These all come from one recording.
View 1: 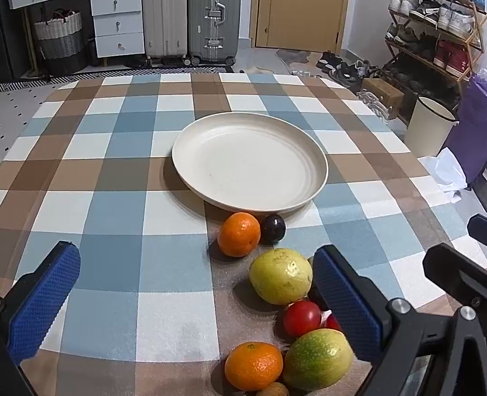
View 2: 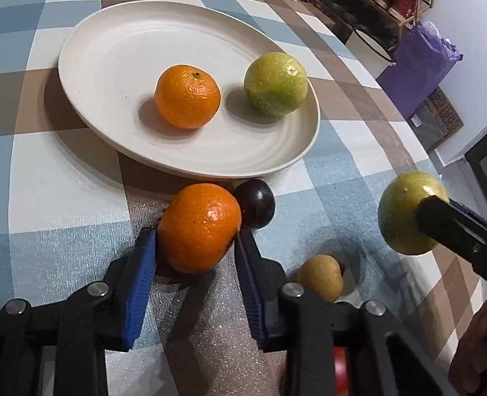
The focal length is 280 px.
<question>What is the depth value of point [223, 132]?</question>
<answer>0.19 m.</answer>
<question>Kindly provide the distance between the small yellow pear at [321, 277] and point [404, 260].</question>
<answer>0.12 m.</answer>
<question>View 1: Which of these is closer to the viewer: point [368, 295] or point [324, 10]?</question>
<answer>Point [368, 295].</answer>
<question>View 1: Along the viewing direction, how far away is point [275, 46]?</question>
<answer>2.25 m.</answer>
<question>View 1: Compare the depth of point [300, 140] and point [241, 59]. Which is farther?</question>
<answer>Point [241, 59].</answer>
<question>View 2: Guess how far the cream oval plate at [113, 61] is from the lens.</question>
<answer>0.17 m.</answer>
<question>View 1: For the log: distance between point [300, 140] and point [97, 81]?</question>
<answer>0.45 m.</answer>
